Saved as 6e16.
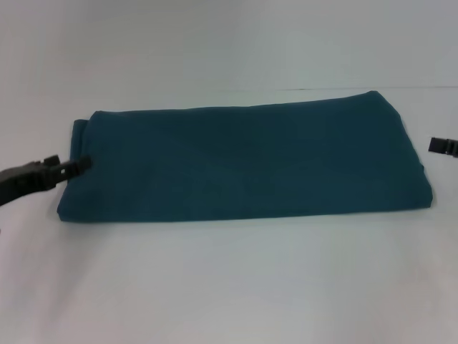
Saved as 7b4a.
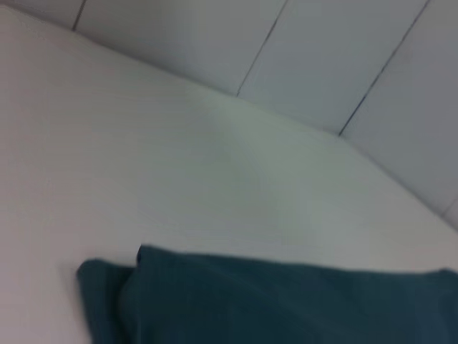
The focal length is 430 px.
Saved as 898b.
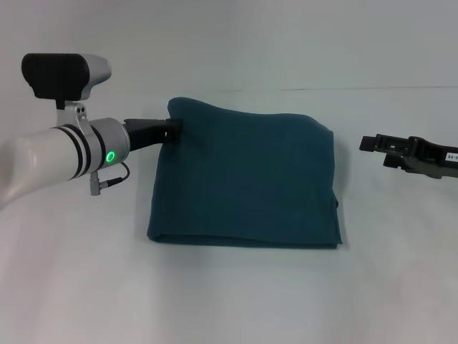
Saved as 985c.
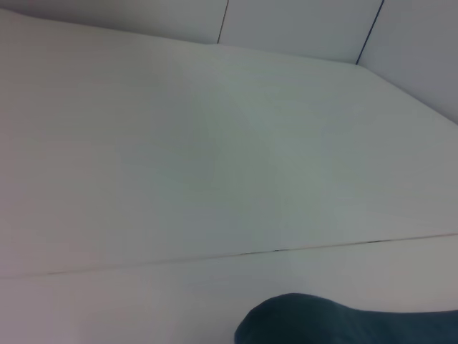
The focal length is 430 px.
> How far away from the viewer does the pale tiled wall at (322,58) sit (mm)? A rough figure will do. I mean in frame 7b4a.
1121 mm.
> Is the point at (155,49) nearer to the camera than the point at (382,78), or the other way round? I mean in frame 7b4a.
The point at (155,49).
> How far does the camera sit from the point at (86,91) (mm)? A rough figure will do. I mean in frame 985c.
532 mm.
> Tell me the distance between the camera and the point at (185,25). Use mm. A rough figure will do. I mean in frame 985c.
836 mm.
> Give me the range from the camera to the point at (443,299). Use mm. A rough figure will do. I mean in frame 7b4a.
587 mm.
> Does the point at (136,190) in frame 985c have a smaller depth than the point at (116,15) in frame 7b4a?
Yes.
